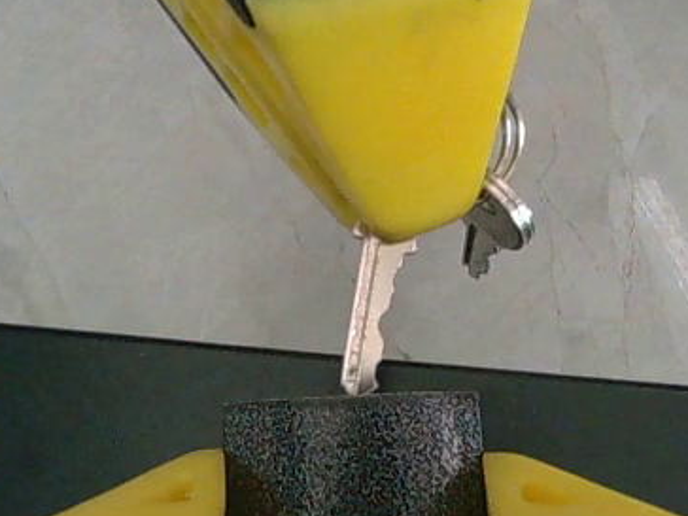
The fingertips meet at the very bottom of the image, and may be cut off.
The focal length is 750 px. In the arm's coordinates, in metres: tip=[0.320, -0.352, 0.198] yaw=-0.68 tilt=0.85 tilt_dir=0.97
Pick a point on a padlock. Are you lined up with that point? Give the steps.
Padlock: at (354, 501)
Going straight down, the gripper lands at: (362, 500)
Error right in the picture: about 0.000 m
Error up in the picture: about 0.000 m
Picture right, in the arm's axes = (cos(yaw), sin(yaw)) = (cos(-0.68), sin(-0.68)) = (0.778, -0.629)
Picture up, in the arm's axes = (-sin(yaw), cos(yaw)) = (0.629, 0.778)
Move = error right * picture right + error up * picture up = 0.000 * (0.778, -0.629) + 0.000 * (0.629, 0.778) = (0.000, 0.000) m
Target = tip + move = (0.320, -0.352) + (0.000, 0.000) = (0.320, -0.352) m
Length of the move = sqrt(0.000^2 + 0.000^2) = 0.000 m
Lined up (within 0.02 m)? 0.000 < 0.02, so yes
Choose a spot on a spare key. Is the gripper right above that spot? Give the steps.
Spare key: at (498, 223)
Going straight down, the gripper lands at: (362, 500)
Error right in the picture: about 0.020 m
Error up in the picture: about 0.038 m
Picture right, in the arm's axes = (cos(yaw), sin(yaw)) = (cos(-0.68), sin(-0.68)) = (0.778, -0.629)
Picture up, in the arm's axes = (-sin(yaw), cos(yaw)) = (0.629, 0.778)
Move = error right * picture right + error up * picture up = 0.020 * (0.778, -0.629) + 0.038 * (0.629, 0.778) = (0.039, 0.017) m
Target = tip + move = (0.320, -0.352) + (0.039, 0.017) = (0.359, -0.335) m
Length of the move = sqrt(0.039^2 + 0.017^2) = 0.043 m
Lined up (within 0.02 m)? 0.043 >= 0.02, so no
